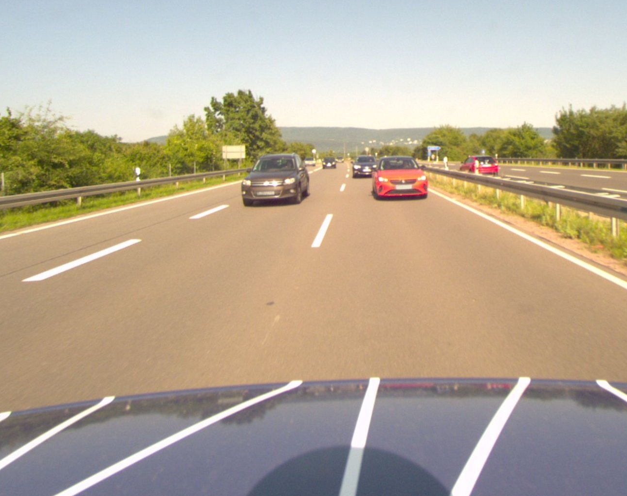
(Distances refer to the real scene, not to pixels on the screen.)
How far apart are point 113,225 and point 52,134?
632cm

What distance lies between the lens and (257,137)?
51.6 m

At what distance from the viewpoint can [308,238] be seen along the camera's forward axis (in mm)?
9136

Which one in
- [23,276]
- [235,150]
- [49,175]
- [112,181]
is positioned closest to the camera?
[23,276]

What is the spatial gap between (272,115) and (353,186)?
1277 inches

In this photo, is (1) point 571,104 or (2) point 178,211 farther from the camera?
(1) point 571,104

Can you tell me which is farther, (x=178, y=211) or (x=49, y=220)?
(x=178, y=211)

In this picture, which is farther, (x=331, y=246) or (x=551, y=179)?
(x=551, y=179)

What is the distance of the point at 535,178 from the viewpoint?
82.5 ft

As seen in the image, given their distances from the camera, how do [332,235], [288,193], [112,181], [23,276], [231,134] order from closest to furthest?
[23,276]
[332,235]
[288,193]
[112,181]
[231,134]

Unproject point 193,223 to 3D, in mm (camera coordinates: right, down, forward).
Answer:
(-3055, -704, 12272)

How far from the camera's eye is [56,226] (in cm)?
1354

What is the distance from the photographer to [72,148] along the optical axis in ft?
63.7

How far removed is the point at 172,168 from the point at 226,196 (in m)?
8.11

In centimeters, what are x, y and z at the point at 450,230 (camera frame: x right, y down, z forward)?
(291, -34, 915)

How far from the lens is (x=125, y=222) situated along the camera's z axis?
13.4 metres

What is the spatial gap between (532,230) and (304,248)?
4633 mm

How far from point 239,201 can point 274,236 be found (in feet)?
27.0

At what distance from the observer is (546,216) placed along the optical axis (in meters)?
9.70

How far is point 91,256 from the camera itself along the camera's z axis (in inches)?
349

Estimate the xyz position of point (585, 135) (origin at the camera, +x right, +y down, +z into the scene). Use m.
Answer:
(26.87, -10.69, 39.30)

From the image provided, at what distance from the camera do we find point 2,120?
18.3 meters

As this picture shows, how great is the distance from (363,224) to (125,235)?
545 cm
